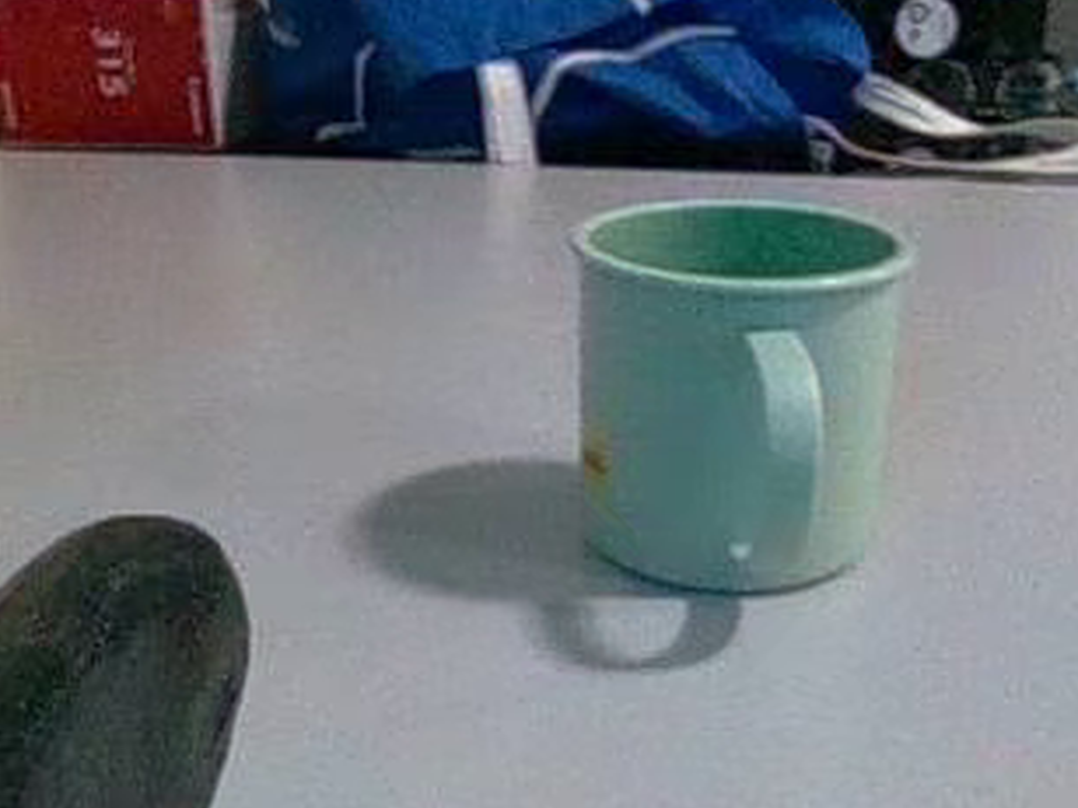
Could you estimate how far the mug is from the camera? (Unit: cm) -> About 31.3 cm
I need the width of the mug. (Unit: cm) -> About 7.4 cm
